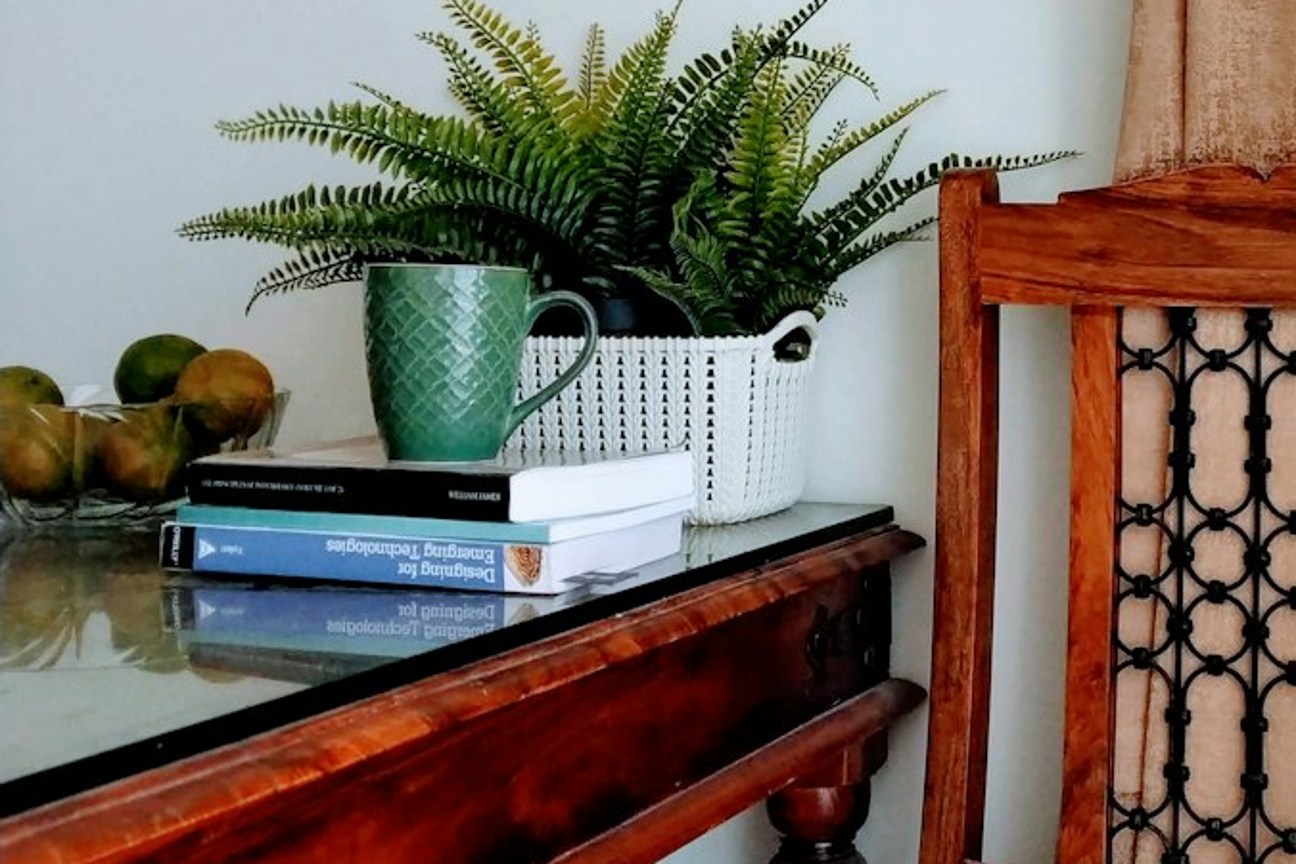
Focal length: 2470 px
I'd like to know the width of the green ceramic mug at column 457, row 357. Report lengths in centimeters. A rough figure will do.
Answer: Close to 11 centimeters.
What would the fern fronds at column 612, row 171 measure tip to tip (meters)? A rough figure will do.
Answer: close to 0.49 meters
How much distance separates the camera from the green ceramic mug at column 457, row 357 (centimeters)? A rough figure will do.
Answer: I'd estimate 121 centimeters.
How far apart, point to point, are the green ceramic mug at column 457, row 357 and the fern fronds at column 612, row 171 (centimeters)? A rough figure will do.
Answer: The distance is about 20 centimeters.
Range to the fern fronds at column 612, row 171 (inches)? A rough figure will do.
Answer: About 54 inches from the camera.
